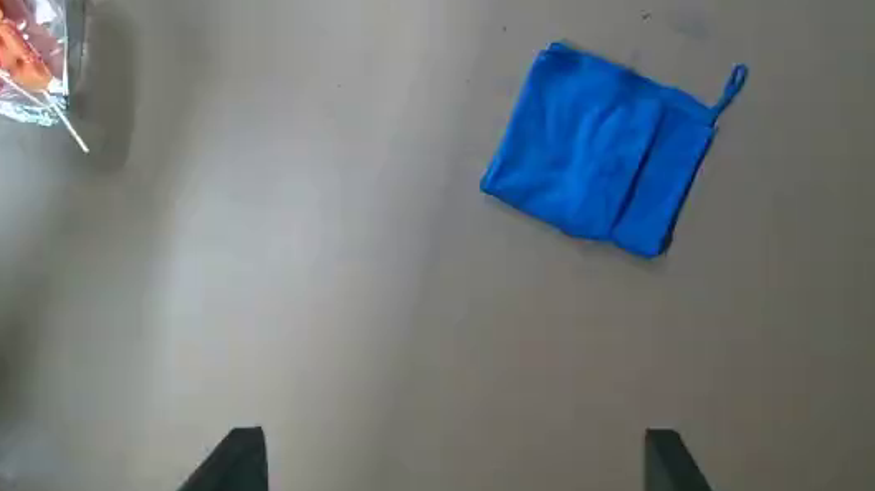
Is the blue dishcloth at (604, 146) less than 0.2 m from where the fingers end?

No

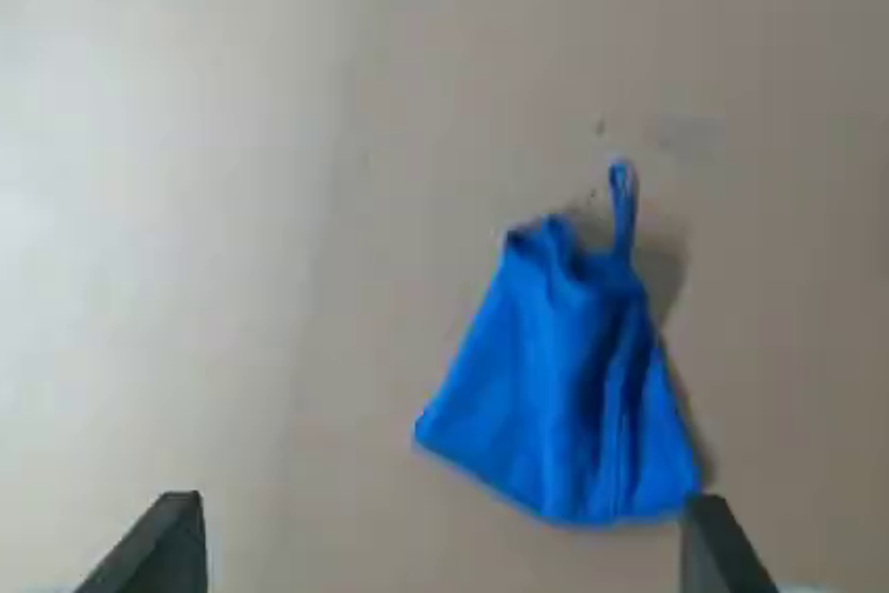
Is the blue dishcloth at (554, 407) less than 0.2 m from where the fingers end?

No

